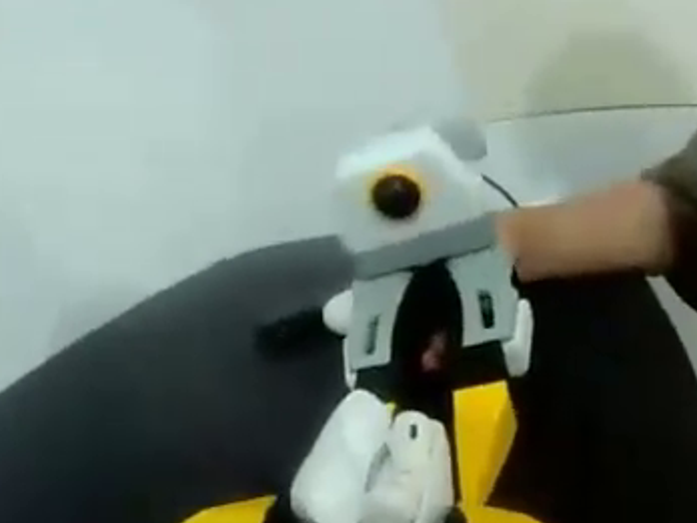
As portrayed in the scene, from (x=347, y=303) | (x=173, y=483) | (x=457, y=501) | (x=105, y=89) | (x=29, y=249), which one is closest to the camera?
(x=457, y=501)

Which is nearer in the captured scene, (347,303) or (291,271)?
(347,303)

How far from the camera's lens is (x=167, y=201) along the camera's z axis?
29.34 inches

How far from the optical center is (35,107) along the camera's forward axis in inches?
19.57

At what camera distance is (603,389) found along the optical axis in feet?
0.569

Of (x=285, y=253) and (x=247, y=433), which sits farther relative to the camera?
(x=285, y=253)

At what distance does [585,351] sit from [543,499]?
0.371ft

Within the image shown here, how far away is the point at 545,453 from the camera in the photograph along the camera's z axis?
147 millimetres

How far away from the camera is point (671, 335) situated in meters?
0.196

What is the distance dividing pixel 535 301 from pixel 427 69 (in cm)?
52.4

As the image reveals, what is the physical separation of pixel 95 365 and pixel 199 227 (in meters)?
0.452

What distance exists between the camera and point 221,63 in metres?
0.804

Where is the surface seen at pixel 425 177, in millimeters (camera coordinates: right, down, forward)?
(36, -40, 194)

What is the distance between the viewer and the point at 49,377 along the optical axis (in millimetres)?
406

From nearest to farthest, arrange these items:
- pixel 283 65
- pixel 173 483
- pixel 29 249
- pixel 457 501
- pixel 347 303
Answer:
pixel 457 501 < pixel 173 483 < pixel 347 303 < pixel 29 249 < pixel 283 65

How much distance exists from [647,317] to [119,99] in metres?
0.812

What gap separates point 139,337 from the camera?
0.465 m

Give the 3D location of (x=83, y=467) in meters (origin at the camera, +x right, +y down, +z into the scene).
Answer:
(-0.172, 0.125, 0.207)

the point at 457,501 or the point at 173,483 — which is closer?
the point at 457,501

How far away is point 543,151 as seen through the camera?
0.647m

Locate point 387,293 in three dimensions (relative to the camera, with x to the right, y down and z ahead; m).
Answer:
(0.020, 0.017, 0.219)

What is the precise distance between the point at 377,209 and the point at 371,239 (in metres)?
0.018

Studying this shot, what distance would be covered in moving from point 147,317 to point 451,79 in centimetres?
61.1
